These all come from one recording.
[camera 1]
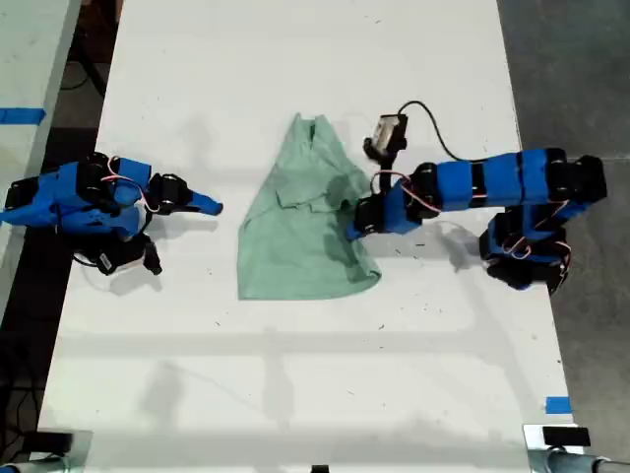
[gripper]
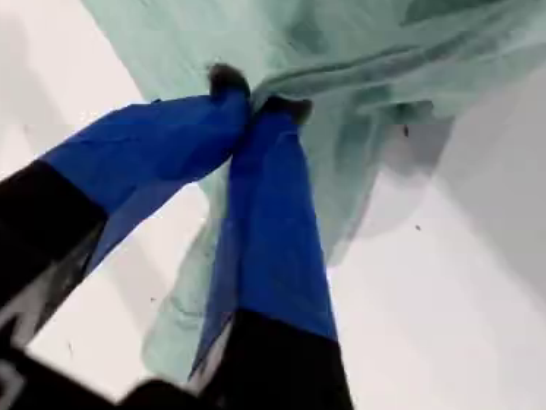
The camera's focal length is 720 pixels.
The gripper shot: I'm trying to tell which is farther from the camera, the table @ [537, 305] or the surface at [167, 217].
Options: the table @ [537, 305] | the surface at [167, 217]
the surface at [167, 217]
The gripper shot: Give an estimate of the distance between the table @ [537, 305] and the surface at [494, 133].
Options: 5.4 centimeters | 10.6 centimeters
5.4 centimeters
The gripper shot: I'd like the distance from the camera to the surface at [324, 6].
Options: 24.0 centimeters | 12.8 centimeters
24.0 centimeters
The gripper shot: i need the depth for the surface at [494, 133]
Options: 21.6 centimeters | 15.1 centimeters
21.6 centimeters
